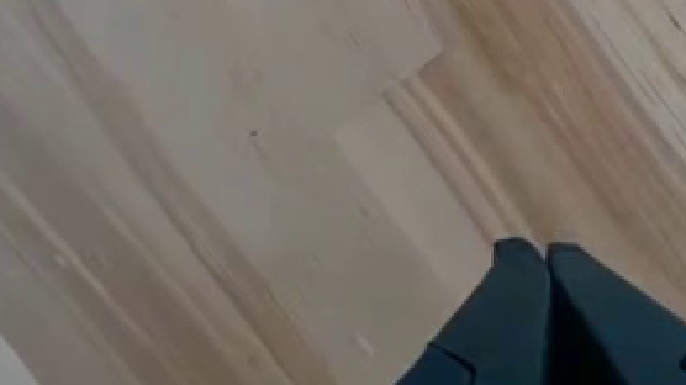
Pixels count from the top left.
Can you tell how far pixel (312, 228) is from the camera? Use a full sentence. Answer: Looking through the camera, pixel (312, 228) is about 8.2 inches away.
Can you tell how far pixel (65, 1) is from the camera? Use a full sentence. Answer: Looking through the camera, pixel (65, 1) is about 8.3 inches away.
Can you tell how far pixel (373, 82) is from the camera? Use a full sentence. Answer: Looking through the camera, pixel (373, 82) is about 8.4 inches away.
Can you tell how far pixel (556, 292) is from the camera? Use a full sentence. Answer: Looking through the camera, pixel (556, 292) is about 3.4 inches away.
